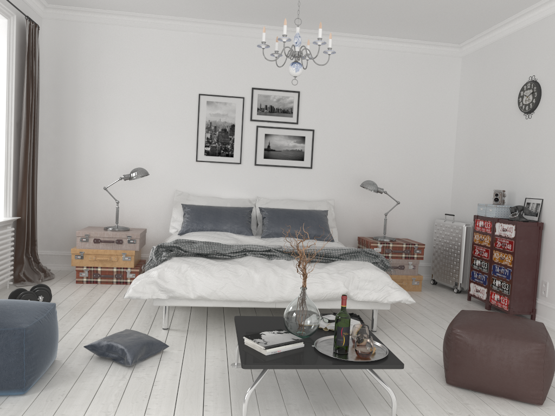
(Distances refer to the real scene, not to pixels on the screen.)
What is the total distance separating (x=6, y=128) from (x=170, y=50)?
2.01 meters

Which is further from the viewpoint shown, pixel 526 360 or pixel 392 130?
pixel 392 130

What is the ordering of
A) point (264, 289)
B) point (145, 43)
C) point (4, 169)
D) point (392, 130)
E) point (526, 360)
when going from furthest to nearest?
point (392, 130), point (145, 43), point (4, 169), point (264, 289), point (526, 360)

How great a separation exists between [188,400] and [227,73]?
418 centimetres

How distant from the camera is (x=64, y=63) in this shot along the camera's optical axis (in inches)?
218

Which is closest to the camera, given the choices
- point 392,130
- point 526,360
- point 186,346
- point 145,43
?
point 526,360

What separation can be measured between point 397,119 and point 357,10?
1.57m

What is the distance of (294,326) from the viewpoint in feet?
8.69

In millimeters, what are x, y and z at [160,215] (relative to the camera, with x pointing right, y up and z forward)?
(-1409, -95, 5799)

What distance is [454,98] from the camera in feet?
20.3

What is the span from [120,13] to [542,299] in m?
5.37

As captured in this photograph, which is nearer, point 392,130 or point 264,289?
point 264,289

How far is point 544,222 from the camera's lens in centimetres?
450

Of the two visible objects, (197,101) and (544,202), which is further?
(197,101)

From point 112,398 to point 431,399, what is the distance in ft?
5.77

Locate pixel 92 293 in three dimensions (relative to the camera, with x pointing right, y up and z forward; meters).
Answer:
(-1.79, -0.83, 4.66)

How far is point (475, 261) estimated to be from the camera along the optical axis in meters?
5.12

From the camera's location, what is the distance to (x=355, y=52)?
5983 mm

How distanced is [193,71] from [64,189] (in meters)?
2.06

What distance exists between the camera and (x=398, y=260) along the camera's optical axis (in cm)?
548

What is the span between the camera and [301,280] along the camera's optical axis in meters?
3.69

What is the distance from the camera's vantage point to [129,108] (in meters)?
5.67

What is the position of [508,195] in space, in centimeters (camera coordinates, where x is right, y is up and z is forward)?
(243, 13, 507)
